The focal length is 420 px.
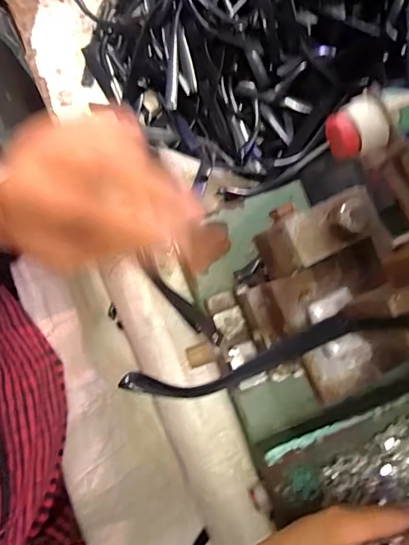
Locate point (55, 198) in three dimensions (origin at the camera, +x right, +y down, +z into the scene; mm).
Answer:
(-74, -37, 202)

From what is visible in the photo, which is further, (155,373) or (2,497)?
(155,373)

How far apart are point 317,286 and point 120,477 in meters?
0.352

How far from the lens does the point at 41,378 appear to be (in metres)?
0.372

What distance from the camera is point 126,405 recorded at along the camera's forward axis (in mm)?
512

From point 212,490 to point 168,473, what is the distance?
10.4 cm

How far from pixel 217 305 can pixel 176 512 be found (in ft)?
1.212

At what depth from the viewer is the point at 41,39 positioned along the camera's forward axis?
48.2cm

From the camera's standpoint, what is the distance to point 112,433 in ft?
1.622

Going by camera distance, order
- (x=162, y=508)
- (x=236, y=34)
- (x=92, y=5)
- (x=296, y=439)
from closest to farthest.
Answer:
1. (x=296, y=439)
2. (x=236, y=34)
3. (x=92, y=5)
4. (x=162, y=508)

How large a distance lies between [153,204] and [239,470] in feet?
1.119

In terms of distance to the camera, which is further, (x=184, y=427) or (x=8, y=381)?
(x=184, y=427)

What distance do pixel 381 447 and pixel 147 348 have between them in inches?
9.22

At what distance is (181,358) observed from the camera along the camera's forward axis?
447 mm

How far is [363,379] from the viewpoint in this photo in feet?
0.891

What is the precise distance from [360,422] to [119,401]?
0.265 m

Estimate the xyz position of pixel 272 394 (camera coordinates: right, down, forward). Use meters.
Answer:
(0.064, 0.114, 0.422)

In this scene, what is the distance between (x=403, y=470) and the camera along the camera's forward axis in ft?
1.287

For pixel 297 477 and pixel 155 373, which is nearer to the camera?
pixel 297 477

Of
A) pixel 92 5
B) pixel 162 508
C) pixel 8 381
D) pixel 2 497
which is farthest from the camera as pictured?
pixel 162 508

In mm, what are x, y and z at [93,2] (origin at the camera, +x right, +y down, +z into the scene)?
(-139, -338, 493)

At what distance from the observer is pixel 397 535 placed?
32.4cm

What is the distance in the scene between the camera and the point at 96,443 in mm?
478
